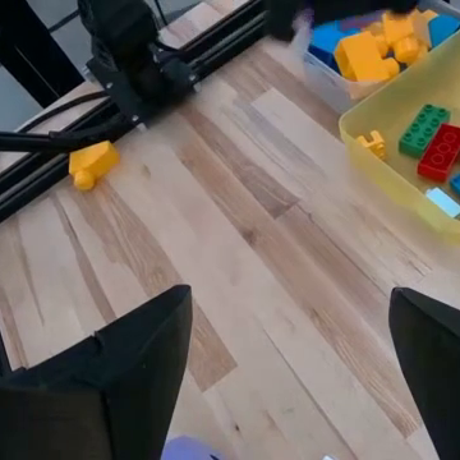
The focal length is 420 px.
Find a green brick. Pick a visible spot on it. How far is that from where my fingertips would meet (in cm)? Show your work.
Where the fingertips would meet: at (293, 302), depth: about 10.9 cm
Green brick: at (433, 115), depth: about 48.7 cm
Ahead = object depth - fingertip depth = 48.7 - 10.9 = 37.8 cm
Right of the fingertips: about 20.2 cm
Down from the fingertips: about -15.5 cm
Total distance = sqrt(ahead^2 + right^2 + down^2) = sqrt(37.8^2 + 20.2^2 + (-15.5)^2) = 45.6 cm
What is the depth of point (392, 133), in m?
0.508
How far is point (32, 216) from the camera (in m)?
0.618
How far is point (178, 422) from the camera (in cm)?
42.0
